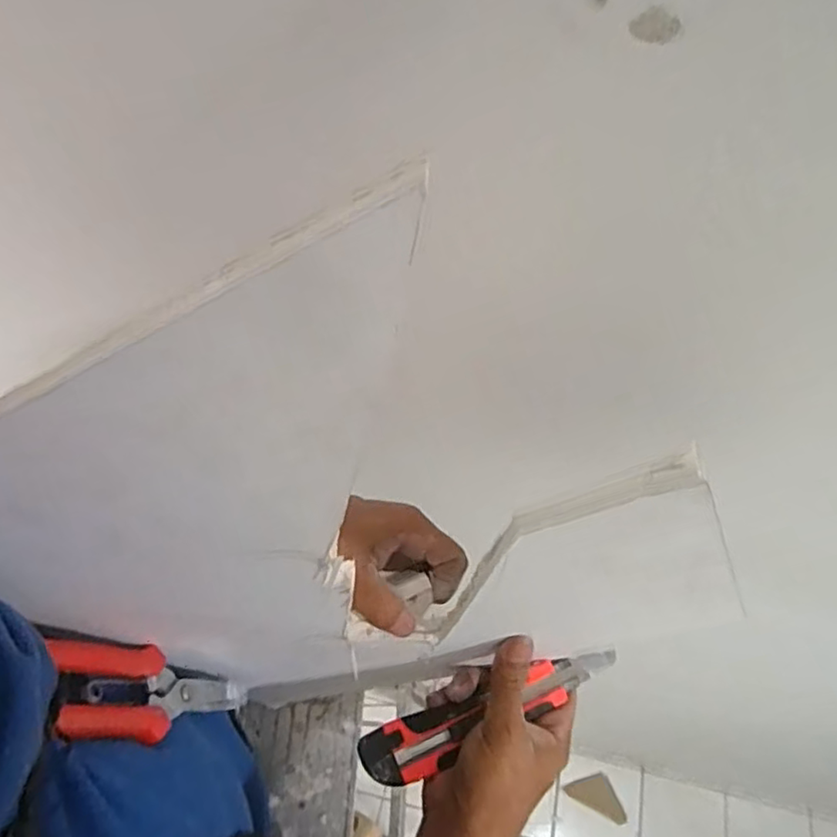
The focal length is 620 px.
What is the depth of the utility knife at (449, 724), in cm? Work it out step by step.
Edge pixels: (363, 766), (615, 660)
Real size across the view: about 18.6 cm
Size in the image = sqrt((615 - 363)^2 + (766 - 660)^2) = 273 px
Depth = focal length * real size / size in the image = 620 * 18.6 / 273 = 42.2 cm
